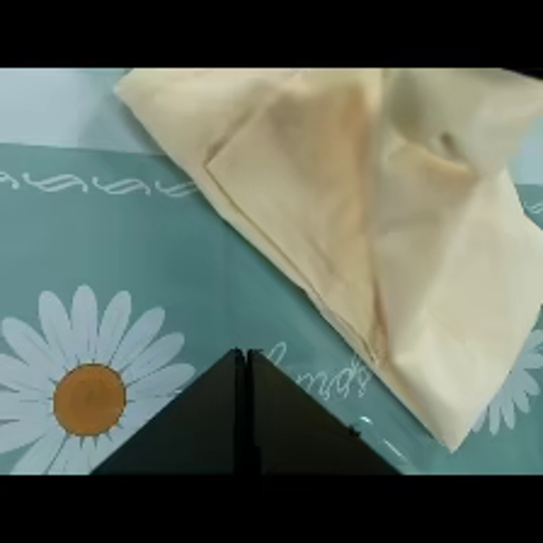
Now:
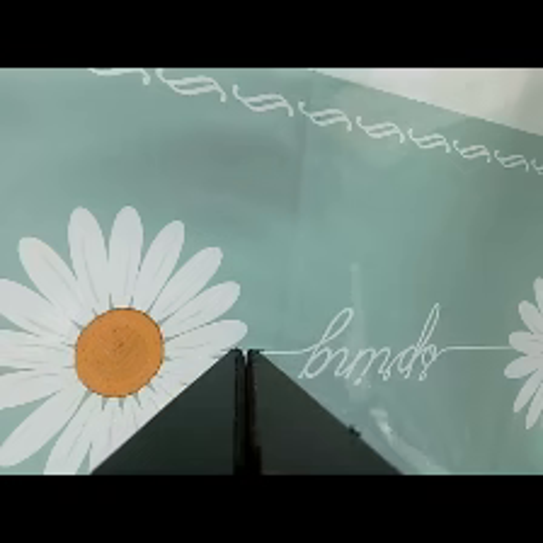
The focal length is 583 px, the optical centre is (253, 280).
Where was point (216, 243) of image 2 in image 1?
[159, 304]
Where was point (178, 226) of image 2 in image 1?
[125, 295]
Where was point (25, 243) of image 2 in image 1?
[7, 323]
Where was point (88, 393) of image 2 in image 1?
[68, 435]
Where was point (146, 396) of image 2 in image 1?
[116, 433]
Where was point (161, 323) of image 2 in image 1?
[121, 373]
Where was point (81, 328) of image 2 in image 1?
[56, 383]
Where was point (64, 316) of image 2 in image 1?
[41, 375]
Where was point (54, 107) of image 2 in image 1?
[17, 220]
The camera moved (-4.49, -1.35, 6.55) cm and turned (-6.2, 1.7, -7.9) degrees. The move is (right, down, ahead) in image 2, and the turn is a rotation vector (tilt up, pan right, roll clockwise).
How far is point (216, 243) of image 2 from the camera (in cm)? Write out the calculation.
Same point in image 1: (159, 304)
Lens distortion: small
Corrected for the turn = (159, 304) rotated by (6.2, -1.7, 7.9) degrees = (143, 227)
Shift in x = 143 - 216 = -73 px
Pixels from centre = 143 - 253 = -110 px
Depth = (focal length · move right - pixels from centre · move ahead) / shift = (583 · (-4.49) - (-110) · 6.55) / (-73) = (-2617.67 - (-720.5)) / (-73) = -1897.17 / (-73) = 26.0 cm
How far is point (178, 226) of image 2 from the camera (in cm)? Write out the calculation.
Same point in image 1: (125, 295)
Lens distortion: small
Corrected for the turn = (125, 295) rotated by (6.2, -1.7, 7.9) degrees = (110, 213)
Shift in x = 110 - 178 = -68 px
Pixels from centre = 110 - 253 = -143 px
Depth = (focal length · move right - pixels from centre · move ahead) / shift = (583 · (-4.49) - (-143) · 6.55) / (-68) = (-2617.67 - (-936.65)) / (-68) = -1681.02 / (-68) = 24.7 cm
